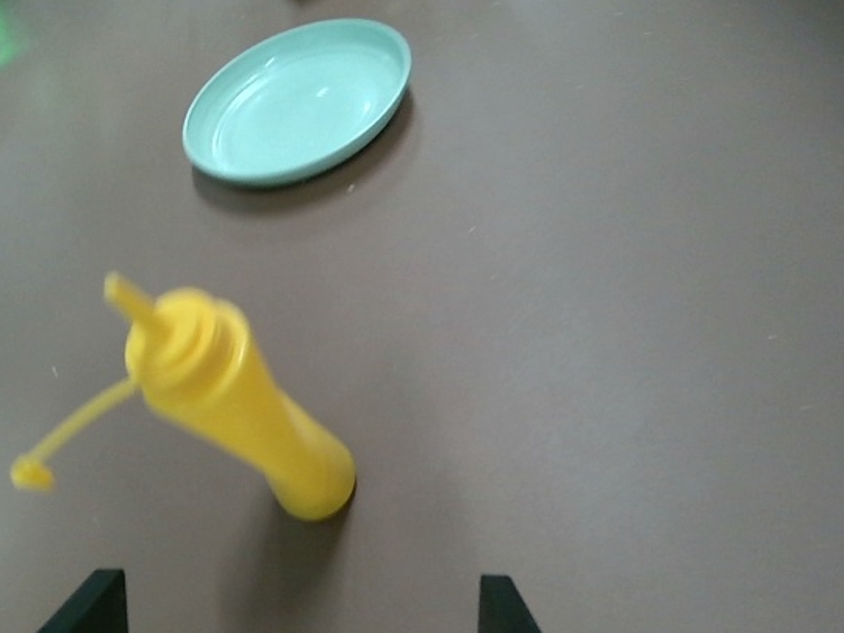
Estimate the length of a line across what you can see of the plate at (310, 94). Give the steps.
Physical size ~ 19.5 cm
Edges: (185, 149), (410, 59)
Apparent size = sqrt((410 - 185)**2 + (149 - 59)**2) = 242 px
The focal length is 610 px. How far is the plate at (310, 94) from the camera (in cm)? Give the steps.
Depth = focal length * physical size / apparent size = 610 * 19.5 / 242 = 49.2 cm
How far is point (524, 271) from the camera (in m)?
0.363
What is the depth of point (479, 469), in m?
0.308
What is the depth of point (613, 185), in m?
0.377
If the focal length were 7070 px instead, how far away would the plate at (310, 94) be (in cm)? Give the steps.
Depth = focal length * physical size / apparent size = 7070 * 19.5 / 242 = 569.7 cm
